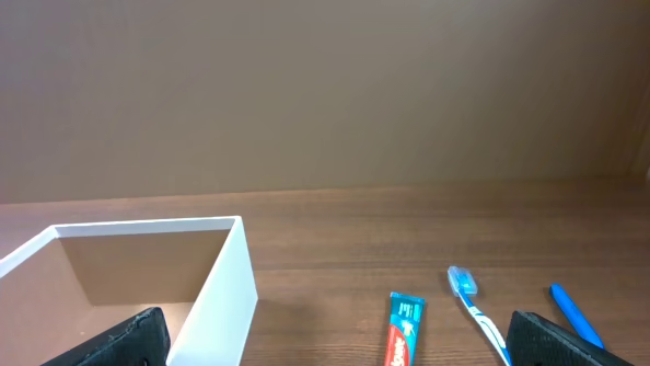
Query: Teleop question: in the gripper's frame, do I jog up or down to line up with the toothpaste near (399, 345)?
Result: down
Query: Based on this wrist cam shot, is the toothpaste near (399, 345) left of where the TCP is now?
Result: No.
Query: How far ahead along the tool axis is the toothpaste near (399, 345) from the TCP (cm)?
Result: 14
